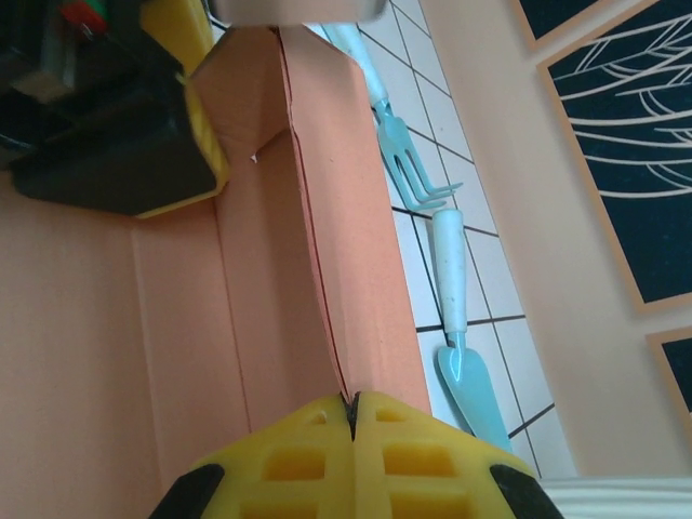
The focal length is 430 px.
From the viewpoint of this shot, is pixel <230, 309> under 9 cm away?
No.

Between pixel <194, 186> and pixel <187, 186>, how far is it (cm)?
Approximately 0.2 cm.

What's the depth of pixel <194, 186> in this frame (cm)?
Approximately 13.8 cm.

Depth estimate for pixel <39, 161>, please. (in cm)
Approximately 11.9 cm.

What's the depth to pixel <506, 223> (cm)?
Approximately 53.4 cm.

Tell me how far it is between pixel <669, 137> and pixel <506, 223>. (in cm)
Approximately 18.5 cm.

